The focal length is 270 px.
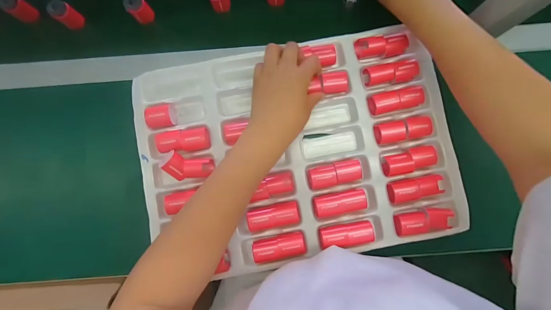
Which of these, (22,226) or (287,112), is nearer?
(287,112)

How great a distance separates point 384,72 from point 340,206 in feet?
0.67

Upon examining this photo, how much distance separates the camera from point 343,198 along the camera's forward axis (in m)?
0.38

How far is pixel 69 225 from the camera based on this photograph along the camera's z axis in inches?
22.85

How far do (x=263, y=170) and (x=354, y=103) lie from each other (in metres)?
0.19

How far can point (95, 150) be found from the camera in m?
0.62

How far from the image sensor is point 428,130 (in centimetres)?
38.2

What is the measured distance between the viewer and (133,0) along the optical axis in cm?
41.0

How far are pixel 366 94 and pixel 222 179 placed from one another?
25.0cm

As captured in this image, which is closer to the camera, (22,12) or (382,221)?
(382,221)

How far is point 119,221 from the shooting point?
675 mm

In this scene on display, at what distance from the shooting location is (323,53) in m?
0.40

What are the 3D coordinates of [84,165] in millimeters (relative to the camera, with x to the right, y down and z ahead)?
(-413, 22, 598)

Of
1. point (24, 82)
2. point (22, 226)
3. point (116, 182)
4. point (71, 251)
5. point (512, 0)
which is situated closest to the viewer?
point (512, 0)

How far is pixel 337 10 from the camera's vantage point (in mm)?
627

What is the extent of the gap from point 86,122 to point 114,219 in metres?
0.24

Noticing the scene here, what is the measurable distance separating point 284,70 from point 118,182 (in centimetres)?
54.6

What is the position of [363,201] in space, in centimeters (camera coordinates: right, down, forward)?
(12.3, 6.5, 37.7)

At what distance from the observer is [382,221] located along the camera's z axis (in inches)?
15.32

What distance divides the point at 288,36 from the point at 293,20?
3.8 centimetres

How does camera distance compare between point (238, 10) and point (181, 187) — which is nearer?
point (181, 187)

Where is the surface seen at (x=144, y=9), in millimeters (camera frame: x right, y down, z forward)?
(-204, -228, 423)

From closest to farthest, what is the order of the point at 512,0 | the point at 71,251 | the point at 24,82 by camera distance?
the point at 512,0 < the point at 24,82 < the point at 71,251
